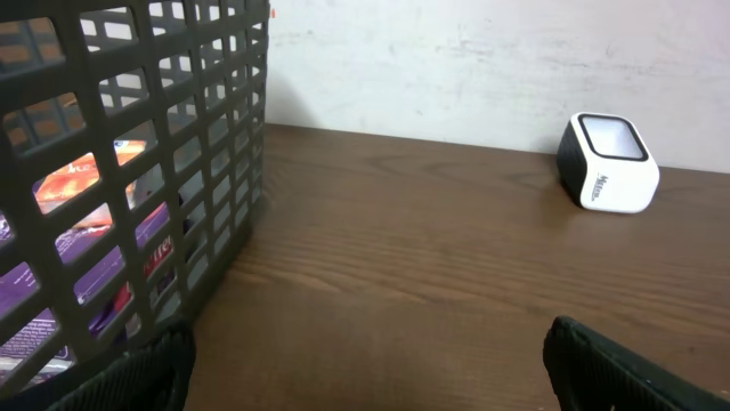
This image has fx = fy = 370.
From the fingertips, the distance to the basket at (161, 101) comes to 0.157 m.
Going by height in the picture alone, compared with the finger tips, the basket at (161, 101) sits higher.
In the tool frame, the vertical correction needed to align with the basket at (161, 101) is 0.039 m up.
